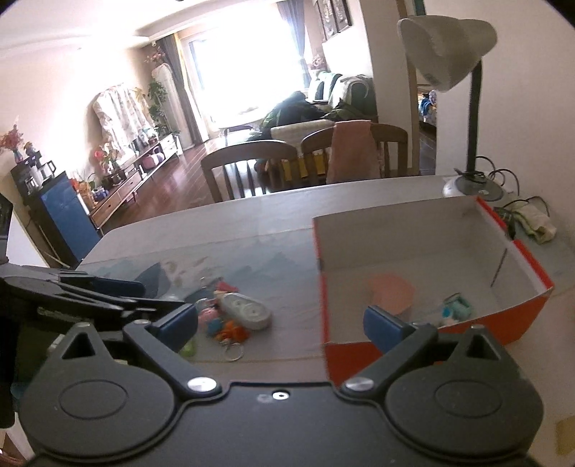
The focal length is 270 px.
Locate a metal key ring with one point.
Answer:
(234, 354)

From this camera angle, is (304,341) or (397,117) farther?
(397,117)

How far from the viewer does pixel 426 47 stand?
1.015ft

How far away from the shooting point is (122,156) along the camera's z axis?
2939 millimetres

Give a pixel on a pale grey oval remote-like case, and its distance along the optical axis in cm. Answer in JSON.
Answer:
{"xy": [246, 311], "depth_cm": 37.6}

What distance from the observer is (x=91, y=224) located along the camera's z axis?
2.158m

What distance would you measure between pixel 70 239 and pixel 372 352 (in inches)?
101.54

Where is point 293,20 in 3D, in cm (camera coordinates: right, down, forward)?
(18.7, -364.8, 317.7)

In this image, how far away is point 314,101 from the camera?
98.28 inches

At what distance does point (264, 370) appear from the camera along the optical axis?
1.051 ft

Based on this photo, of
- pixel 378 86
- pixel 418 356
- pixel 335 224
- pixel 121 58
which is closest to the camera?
pixel 418 356

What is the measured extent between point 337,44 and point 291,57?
1682 mm

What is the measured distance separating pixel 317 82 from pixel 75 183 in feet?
10.804

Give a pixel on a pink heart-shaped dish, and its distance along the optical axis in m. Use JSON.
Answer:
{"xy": [392, 291], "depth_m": 0.344}

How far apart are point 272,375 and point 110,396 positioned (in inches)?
11.75

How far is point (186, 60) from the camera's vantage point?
3672mm

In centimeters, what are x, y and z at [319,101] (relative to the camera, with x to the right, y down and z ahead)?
(38.3, -148.6, 244.4)

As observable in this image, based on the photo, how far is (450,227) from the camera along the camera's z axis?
0.373m

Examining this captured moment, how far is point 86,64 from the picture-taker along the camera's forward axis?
2.181m

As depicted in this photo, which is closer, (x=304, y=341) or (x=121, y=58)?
(x=304, y=341)
